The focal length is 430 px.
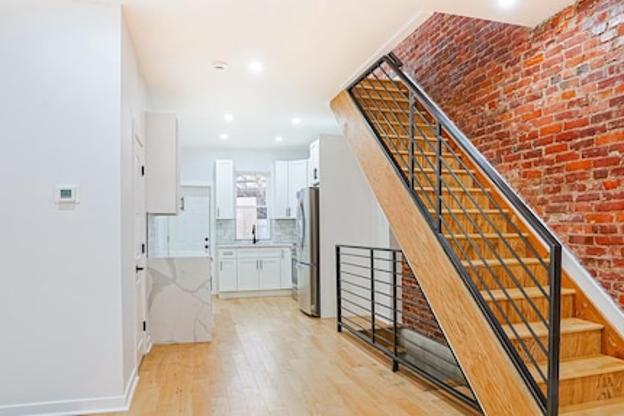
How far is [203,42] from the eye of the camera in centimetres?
350

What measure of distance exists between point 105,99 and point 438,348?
11.4 feet

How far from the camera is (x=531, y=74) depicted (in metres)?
3.16

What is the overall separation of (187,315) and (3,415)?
1966 mm

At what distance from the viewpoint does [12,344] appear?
264 centimetres

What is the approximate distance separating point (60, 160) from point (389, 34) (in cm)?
247

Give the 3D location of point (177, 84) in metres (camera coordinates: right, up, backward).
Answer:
(-1.35, 1.24, -4.51)

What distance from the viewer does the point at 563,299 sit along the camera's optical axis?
8.98 feet

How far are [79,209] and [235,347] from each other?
212cm

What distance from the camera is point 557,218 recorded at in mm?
2858

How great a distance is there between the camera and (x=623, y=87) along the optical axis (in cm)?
248

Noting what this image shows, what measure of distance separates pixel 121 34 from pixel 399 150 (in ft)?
7.89

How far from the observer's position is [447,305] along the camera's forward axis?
8.86ft

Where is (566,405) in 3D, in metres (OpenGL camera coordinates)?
(1.38, -1.07, -2.24)

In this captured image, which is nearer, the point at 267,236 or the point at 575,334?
the point at 575,334

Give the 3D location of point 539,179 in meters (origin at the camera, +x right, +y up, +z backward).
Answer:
(1.61, 0.20, -3.03)

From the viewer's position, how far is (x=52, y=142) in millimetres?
2759

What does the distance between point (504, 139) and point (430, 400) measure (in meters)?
2.05

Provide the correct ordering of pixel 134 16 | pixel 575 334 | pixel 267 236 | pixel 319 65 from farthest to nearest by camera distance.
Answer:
1. pixel 267 236
2. pixel 319 65
3. pixel 134 16
4. pixel 575 334

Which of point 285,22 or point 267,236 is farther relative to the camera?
point 267,236

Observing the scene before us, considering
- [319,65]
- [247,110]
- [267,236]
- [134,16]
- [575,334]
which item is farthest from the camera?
[267,236]

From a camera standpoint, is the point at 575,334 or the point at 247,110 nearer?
the point at 575,334

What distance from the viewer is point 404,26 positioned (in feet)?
10.7
